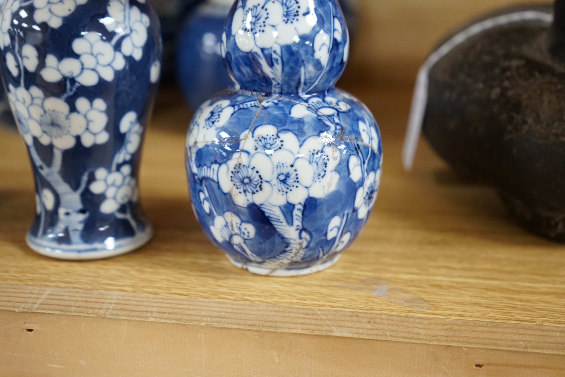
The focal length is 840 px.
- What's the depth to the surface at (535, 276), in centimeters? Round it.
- 45 cm
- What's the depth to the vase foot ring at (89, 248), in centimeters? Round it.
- 45 cm
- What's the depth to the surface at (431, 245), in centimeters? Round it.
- 48 cm
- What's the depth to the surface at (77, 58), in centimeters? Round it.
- 41 cm
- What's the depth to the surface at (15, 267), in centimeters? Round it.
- 44 cm
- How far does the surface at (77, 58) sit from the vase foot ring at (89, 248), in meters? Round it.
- 0.10 m
